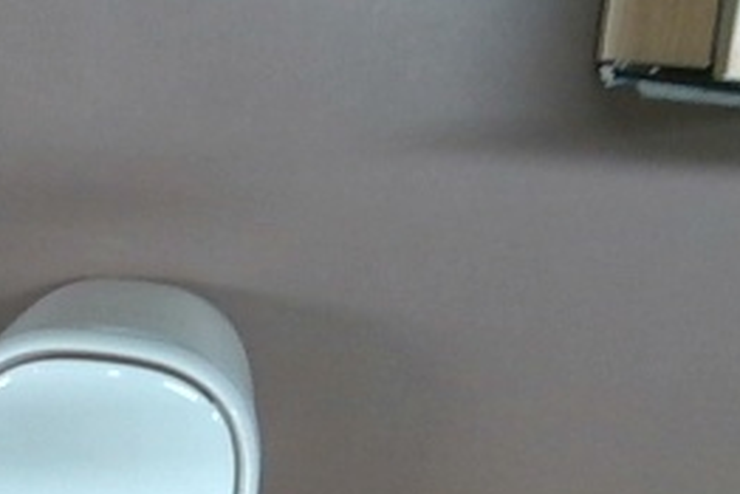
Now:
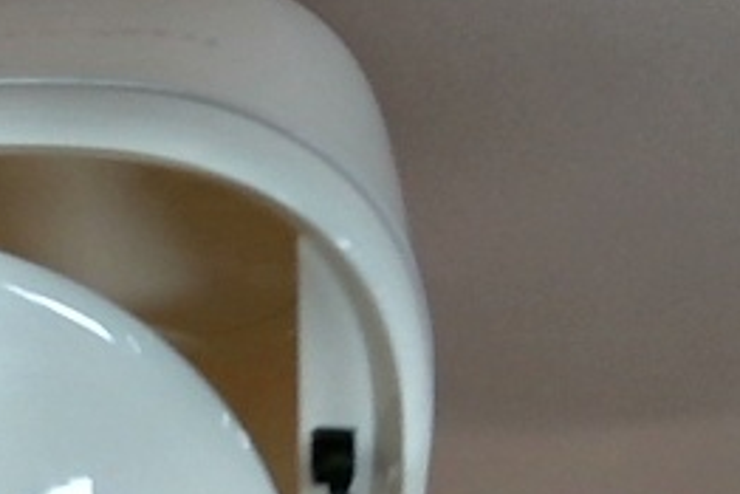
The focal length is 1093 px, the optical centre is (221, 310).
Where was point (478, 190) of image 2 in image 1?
[292, 417]
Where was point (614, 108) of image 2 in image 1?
[362, 386]
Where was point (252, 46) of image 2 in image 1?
[201, 331]
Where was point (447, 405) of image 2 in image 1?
out of view
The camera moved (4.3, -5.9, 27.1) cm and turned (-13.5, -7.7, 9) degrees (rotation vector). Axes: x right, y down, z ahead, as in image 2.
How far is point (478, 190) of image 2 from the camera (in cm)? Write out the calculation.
Match in image 1: (292, 417)
Lens distortion: small
With the camera's turn undone = (292, 417) rotated by (13.5, 7.7, -9) degrees = (438, 134)
Disparity in y = 134 - 190 = -56 px
Pixels from centre = 134 - 310 = -176 px
Depth = (focal length * move down - pixels from centre * move ahead) / disparity = (1093 * (-5.9) - (-176) * 27.1) / (-56) = (-6448.7 - (-4769.6)) / (-56) = -1679.1 / (-56) = 30.0 cm
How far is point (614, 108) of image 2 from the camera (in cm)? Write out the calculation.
Match in image 1: (362, 386)
Lens distortion: small
With the camera's turn undone = (362, 386) rotated by (13.5, 7.7, -9) degrees = (508, 90)
Disparity in x = 508 - 614 = -106 px
Pixels from centre = 508 - 221 = 287 px
Depth = (focal length * move right - pixels from centre * move ahead) / disparity = (1093 * 4.3 - 287 * 27.1) / (-106) = (4699.9 - 7777.7) / (-106) = -3077.8 / (-106) = 29.0 cm
